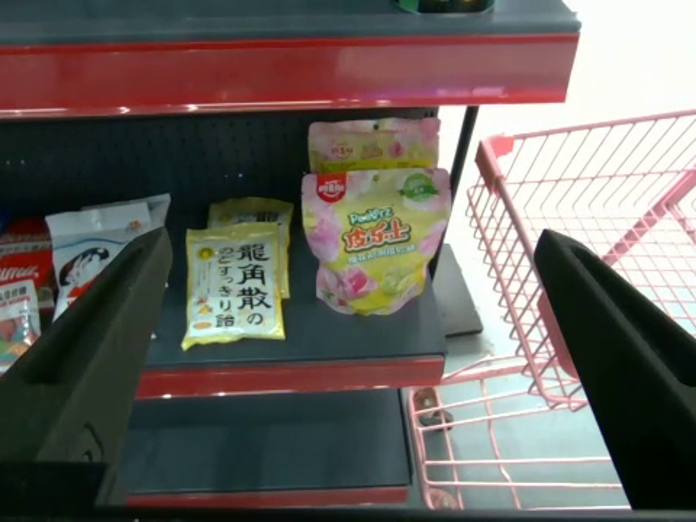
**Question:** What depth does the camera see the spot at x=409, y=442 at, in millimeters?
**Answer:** about 962mm

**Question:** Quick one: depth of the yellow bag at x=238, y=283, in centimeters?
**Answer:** about 63.3cm

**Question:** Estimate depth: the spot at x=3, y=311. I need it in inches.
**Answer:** about 22.6in

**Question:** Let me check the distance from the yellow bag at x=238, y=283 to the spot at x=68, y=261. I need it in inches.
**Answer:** about 9.1in

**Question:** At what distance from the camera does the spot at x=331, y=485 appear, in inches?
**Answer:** about 34.5in

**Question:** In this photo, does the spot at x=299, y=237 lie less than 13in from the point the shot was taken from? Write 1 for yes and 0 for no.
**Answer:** 0

